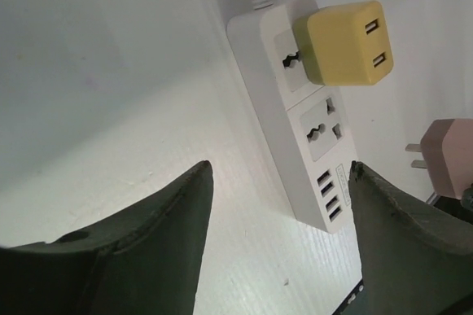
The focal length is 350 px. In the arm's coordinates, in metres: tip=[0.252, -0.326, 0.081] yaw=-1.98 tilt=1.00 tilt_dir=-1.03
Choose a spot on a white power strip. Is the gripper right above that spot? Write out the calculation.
White power strip: pixel (298, 107)
Spot straight below the gripper: (198, 146)
Error right in the picture ≈ 0.050 m
Error up in the picture ≈ 0.021 m
Picture right, in the arm's axes = (cos(yaw), sin(yaw)) = (cos(-1.98), sin(-1.98)) = (-0.398, -0.917)
Picture up, in the arm's axes = (-sin(yaw), cos(yaw)) = (0.917, -0.398)
Move = error right * picture right + error up * picture up = 0.050 * (-0.398, -0.917) + 0.021 * (0.917, -0.398) = (-0.001, -0.054) m
Target = tip + move = (0.252, -0.326) + (-0.001, -0.054) = (0.251, -0.380) m
Distance to move = sqrt((-0.001)^2 + (-0.054)^2) = 0.054 m
Lined up (within 0.02 m)? 0.054 >= 0.02, so no
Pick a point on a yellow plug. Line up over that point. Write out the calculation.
Yellow plug: pixel (341, 33)
Spot straight below the gripper: (198, 146)
Error right in the picture ≈ 0.049 m
Error up in the picture ≈ 0.060 m
Picture right, in the arm's axes = (cos(yaw), sin(yaw)) = (cos(-1.98), sin(-1.98)) = (-0.398, -0.917)
Picture up, in the arm's axes = (-sin(yaw), cos(yaw)) = (0.917, -0.398)
Move = error right * picture right + error up * picture up = 0.049 * (-0.398, -0.917) + 0.060 * (0.917, -0.398) = (0.036, -0.069) m
Target = tip + move = (0.252, -0.326) + (0.036, -0.069) = (0.288, -0.395) m
Distance to move = sqrt(0.036^2 + (-0.069)^2) = 0.078 m
Lined up already (within 0.02 m)? 0.078 >= 0.02, so no
